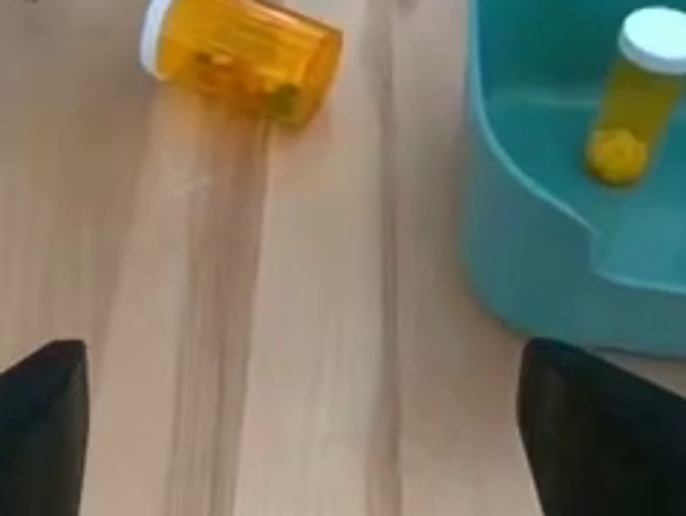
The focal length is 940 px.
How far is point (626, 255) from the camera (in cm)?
31.7
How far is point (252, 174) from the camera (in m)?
0.345
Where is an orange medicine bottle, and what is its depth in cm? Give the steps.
Pixel: (249, 53)
Endpoints: (147, 10), (327, 88)
Apparent size = √((327 − 147)² + (88 − 10)²) = 196 px
Real size ≈ 7.3 cm
Depth = focal length × real size / apparent size = 940 × 7.3 / 196 = 35.0 cm
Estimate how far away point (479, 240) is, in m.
0.281
